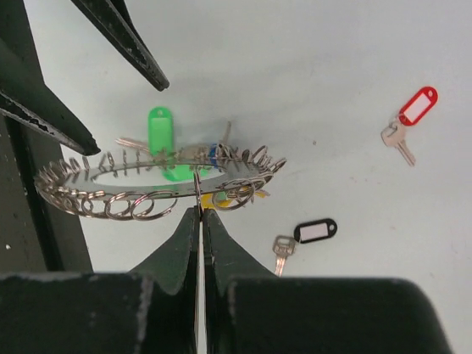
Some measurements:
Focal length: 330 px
- Quick question, how long is the red-tagged key?
- Best guess, 4.8 centimeters.
- How far is the table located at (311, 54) from where the picture was taken?
- Estimated at 32.7 centimeters.
- Can I get the width of the red-tagged key?
- Close to 2.2 centimeters.
- what is distance of the red-tagged key to the camera
- 34.3 centimeters from the camera.
